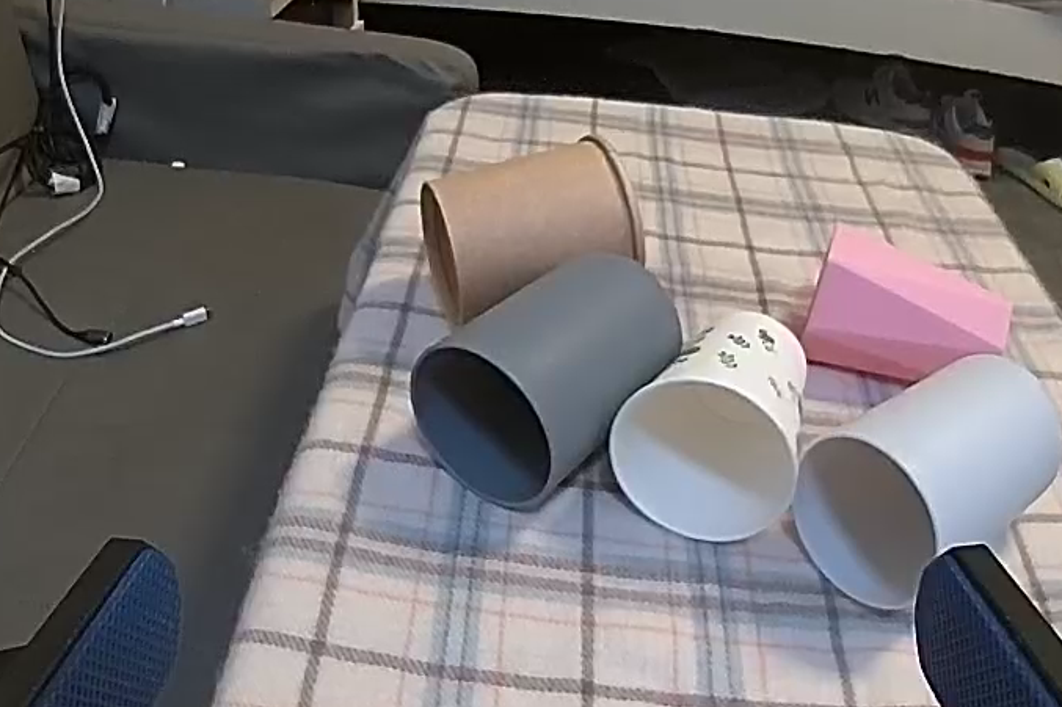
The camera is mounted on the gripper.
Operator: Suppose something hits the grey cup at pixel [532, 375] on the side opposite the white patterned cup at pixel [706, 439]. Does the grey cup at pixel [532, 375] move left or right in the image?
Robot: right
Operator: Which of the tan cup at pixel [498, 226] or the grey cup at pixel [532, 375] would a wiper moving upward from the image's bottom border reach sooner?
Robot: the grey cup
Operator: Held up as a printed transparency and seen from its printed side, which side of the grey cup at pixel [532, 375] would the white patterned cup at pixel [706, 439] be on, left or right?
Robot: right
Operator: With y growing downward, would a filter keeping objects whose y is greater than the y of the tan cup at pixel [498, 226] keep the grey cup at pixel [532, 375]?
Robot: yes
